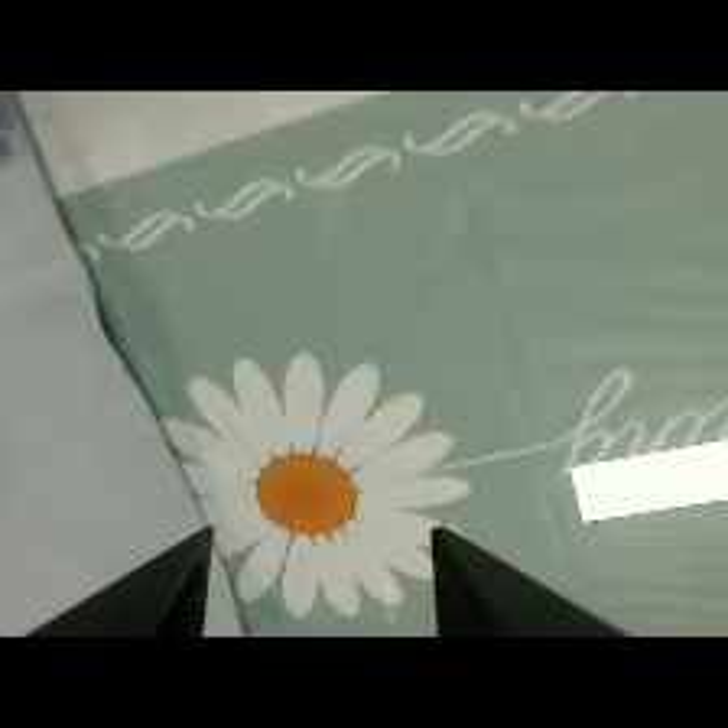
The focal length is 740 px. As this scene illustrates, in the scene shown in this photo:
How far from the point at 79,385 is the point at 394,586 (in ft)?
0.484

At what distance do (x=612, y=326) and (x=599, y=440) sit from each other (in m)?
0.043

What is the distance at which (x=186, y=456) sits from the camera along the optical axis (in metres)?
0.288

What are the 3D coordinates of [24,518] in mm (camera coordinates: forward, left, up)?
(310, 121, -47)

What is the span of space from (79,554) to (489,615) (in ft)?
0.699

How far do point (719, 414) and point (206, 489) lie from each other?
187 mm

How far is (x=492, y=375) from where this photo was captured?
25.9cm

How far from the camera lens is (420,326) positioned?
0.254m

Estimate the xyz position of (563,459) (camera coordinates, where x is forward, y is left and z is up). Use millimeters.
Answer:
(270, -90, -20)

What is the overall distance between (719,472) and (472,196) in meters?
0.134

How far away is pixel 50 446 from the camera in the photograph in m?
0.292

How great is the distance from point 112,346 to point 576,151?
168 mm

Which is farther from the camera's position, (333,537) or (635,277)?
(333,537)

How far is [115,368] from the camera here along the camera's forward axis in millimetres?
274

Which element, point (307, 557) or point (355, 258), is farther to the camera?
point (307, 557)

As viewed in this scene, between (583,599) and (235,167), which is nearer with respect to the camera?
(235,167)

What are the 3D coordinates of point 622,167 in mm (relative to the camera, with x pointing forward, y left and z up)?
(226, -93, 72)

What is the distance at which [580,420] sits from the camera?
263 mm

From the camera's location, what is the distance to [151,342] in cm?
26.7

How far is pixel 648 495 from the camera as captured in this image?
0.898ft

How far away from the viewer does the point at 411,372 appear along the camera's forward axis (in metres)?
0.262
